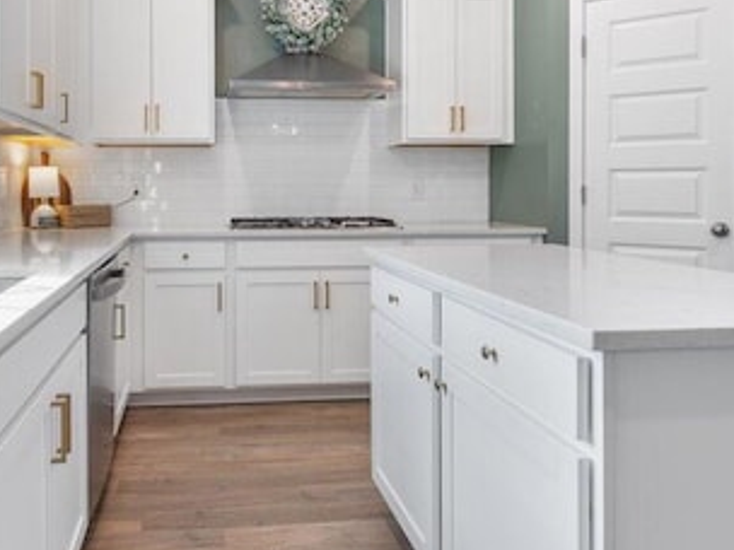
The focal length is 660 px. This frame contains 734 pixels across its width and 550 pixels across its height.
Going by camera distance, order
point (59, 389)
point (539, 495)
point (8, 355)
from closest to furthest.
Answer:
point (8, 355) → point (539, 495) → point (59, 389)

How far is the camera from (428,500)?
193 centimetres

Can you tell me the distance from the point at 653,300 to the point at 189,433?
232cm

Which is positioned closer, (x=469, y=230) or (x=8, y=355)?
(x=8, y=355)

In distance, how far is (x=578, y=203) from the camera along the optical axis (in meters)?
3.67

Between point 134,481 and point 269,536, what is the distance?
26.6 inches

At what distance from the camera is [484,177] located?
14.3 ft

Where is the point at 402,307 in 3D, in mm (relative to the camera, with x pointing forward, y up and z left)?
(2088, -92, -90)

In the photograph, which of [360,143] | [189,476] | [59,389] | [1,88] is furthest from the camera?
[360,143]

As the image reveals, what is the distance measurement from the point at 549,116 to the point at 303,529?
2.52 meters

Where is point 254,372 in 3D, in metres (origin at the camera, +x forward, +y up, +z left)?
(3.53, -0.51, 0.62)

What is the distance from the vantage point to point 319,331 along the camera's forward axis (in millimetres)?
3608

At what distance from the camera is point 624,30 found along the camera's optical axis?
11.4 ft

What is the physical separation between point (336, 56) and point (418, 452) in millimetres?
2803

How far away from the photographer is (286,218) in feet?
13.3

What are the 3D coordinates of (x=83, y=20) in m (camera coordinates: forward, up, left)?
(3.28, 1.40, 1.56)

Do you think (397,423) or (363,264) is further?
(363,264)

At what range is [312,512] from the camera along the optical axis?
2428 millimetres

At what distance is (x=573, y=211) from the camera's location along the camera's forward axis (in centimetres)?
369

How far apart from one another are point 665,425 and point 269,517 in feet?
5.10

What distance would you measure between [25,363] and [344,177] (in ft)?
9.91

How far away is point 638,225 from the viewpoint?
3522 millimetres
